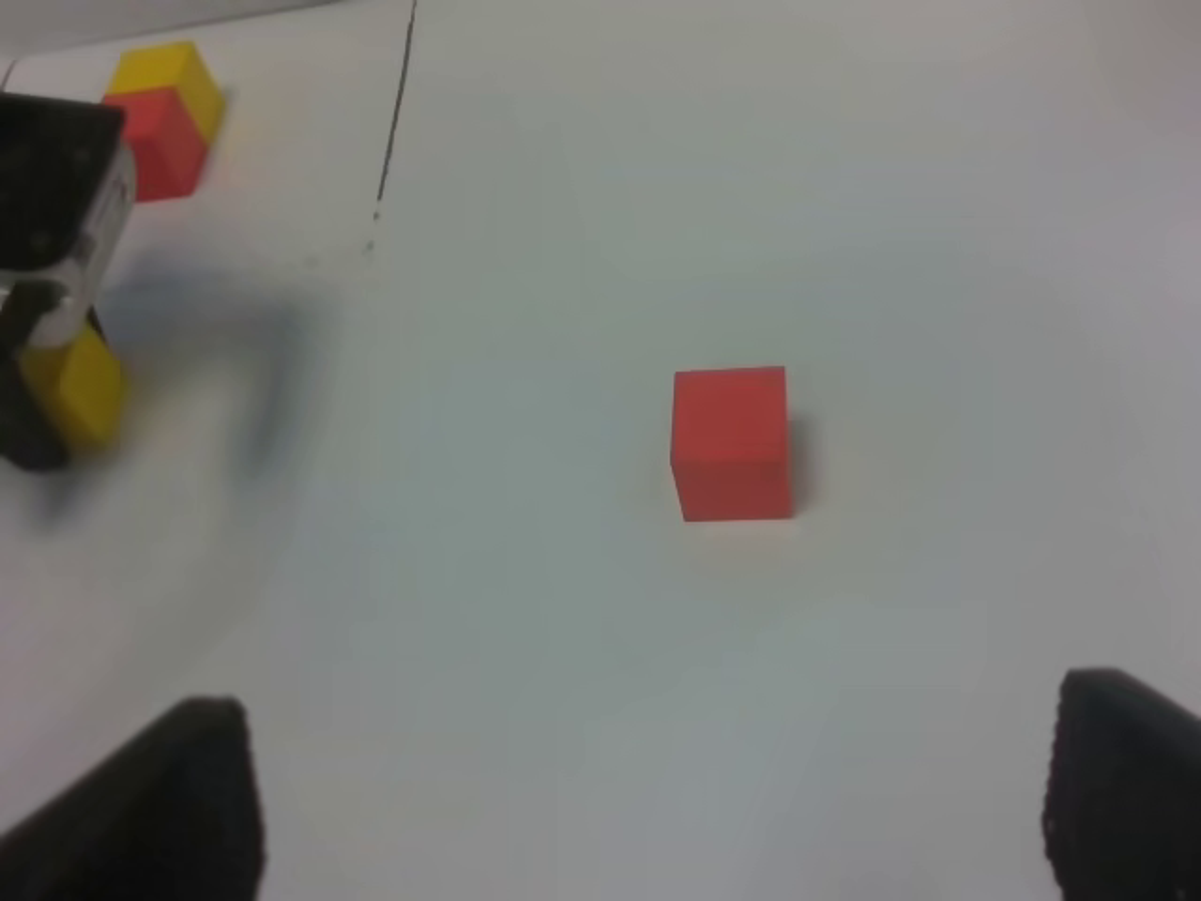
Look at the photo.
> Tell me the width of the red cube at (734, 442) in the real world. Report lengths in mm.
For the red cube at (734, 442), the width is 41 mm.
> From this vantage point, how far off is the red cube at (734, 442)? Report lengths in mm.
Seen from the camera, the red cube at (734, 442) lies at a depth of 396 mm.
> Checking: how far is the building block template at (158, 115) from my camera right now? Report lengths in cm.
Along the camera's viewing axis, the building block template at (158, 115) is 57.7 cm out.
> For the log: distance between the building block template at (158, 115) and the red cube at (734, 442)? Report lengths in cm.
The vector from the building block template at (158, 115) to the red cube at (734, 442) has a length of 36.3 cm.
